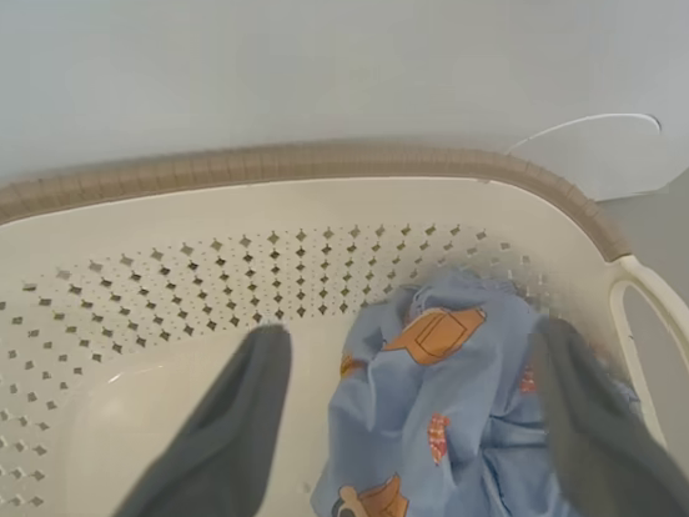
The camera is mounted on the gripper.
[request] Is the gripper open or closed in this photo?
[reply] The gripper is open, with a wide gap between its two fingers.
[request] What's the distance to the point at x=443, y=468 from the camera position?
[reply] 23.9 centimeters.
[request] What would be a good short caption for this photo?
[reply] Gripper reaching for blue patterned fabric in a laundry basket
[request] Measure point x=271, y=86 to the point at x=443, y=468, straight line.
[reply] 15.4 centimeters.
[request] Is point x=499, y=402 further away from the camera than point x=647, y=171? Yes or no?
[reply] No.
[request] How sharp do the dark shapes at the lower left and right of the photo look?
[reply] Blurry and out of focus
